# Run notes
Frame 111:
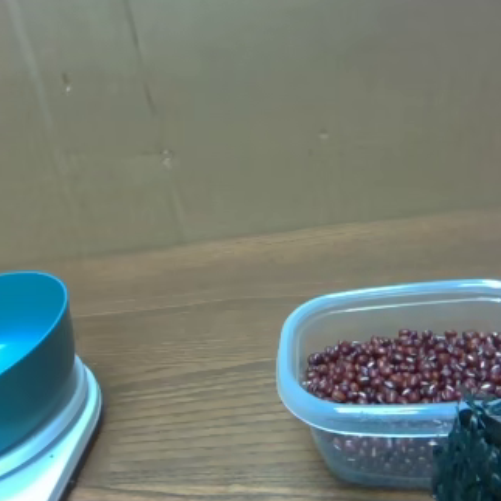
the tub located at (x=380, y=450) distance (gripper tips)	0.201 metres
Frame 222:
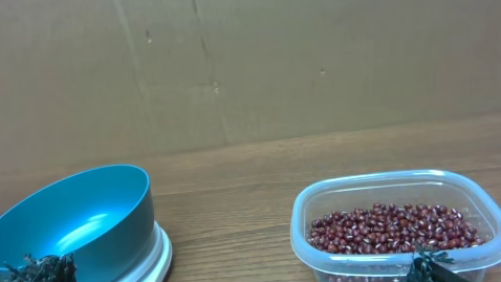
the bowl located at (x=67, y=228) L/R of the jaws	left
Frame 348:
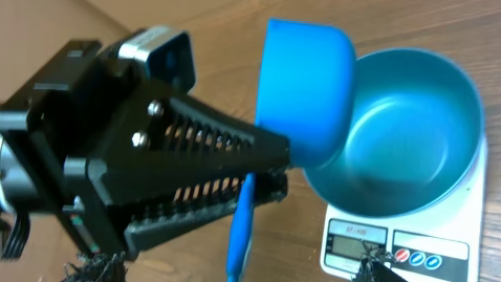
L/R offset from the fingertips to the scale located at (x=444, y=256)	0.191 metres to the right
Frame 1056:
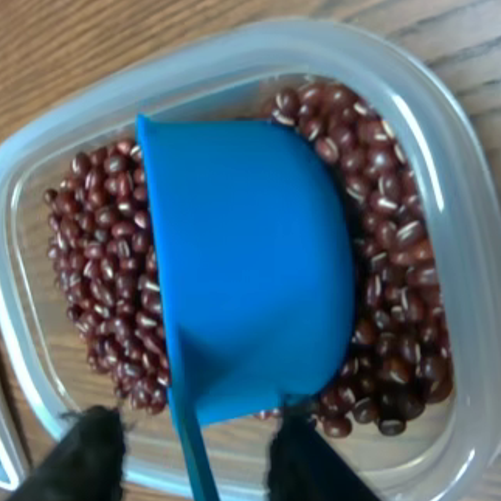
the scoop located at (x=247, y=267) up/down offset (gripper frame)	0.022 metres up
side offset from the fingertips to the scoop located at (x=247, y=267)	0.009 metres to the right
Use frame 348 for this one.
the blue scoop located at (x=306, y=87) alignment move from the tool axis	0.030 metres to the right, then 0.031 metres up
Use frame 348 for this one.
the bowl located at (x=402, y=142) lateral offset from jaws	0.171 metres to the right
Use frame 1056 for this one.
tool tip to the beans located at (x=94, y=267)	0.095 metres
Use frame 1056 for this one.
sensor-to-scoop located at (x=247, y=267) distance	0.110 metres
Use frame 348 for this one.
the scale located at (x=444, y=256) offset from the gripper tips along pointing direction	0.179 metres
